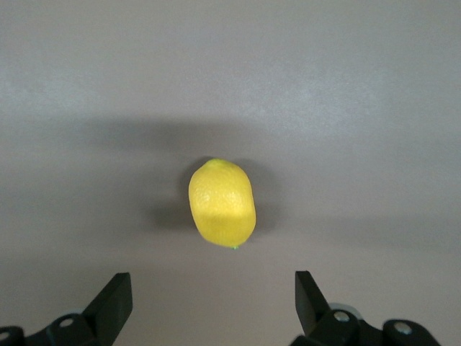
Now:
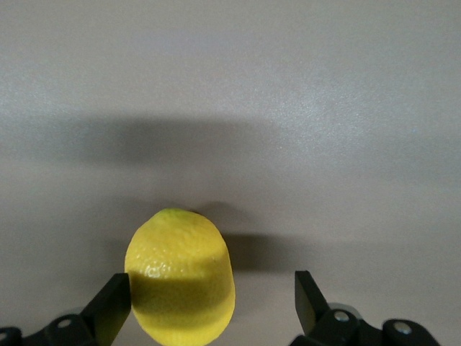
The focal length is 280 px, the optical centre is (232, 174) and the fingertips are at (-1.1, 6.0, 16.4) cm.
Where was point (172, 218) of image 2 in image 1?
[219, 163]
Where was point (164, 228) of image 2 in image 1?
[215, 169]
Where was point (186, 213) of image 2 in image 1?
[227, 162]
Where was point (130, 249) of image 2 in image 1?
[192, 182]
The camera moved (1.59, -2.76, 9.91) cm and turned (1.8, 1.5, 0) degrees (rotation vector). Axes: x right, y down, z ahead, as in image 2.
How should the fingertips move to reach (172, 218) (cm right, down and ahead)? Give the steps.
Match in image 1: (219, 163)
Lens distortion: small
Corrected for the turn = (219, 163) rotated by (-1.8, -1.5, 0) degrees = (212, 172)
Shift in y = 172 - 218 = -46 px
Pixels from centre = 172 - 174 = -2 px
Depth = (focal length × move down - pixels from centre × move ahead) / shift = (280 × (-2.76) - (-2) × 9.91) / (-46) = (-772.8 - (-19.82)) / (-46) = -752.98 / (-46) = 16.4 cm
Right of the camera = (x - centre x) × depth / focal length = (172 - 232) × 16.4 / 280 = -3.5 cm
Down from the camera = (y - centre y) × depth / focal length = (218 - 174) × 16.4 / 280 = 2.6 cm
Offset = (right, down, depth) - fingertips = (-3.5, 2.6, 16.4) - (-1.1, 6.0, 16.4) = (-2.4, -3.4, 0.0) cm
Between the fingers? no
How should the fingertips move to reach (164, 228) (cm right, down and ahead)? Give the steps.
Match in image 1: (215, 169)
Lens distortion: small
Corrected for the turn = (215, 169) rotated by (-1.8, -1.5, 0) degrees = (208, 178)
Shift in y = 178 - 228 = -50 px
Pixels from centre = 178 - 174 = 4 px
Depth = (focal length × move down - pixels from centre × move ahead) / shift = (280 × (-2.76) - 4 × 9.91) / (-50) = (-772.8 - 39.64) / (-50) = -812.44 / (-50) = 16.2 cm
Right of the camera = (x - centre x) × depth / focal length = (164 - 232) × 16.2 / 280 = -3.9 cm
Down from the camera = (y - centre y) × depth / focal length = (228 - 174) × 16.2 / 280 = 3.1 cm
Offset = (right, down, depth) - fingertips = (-3.9, 3.1, 16.2) - (-1.1, 6.0, 16.4) = (-2.8, -2.9, -0.2) cm
Between the fingers? no
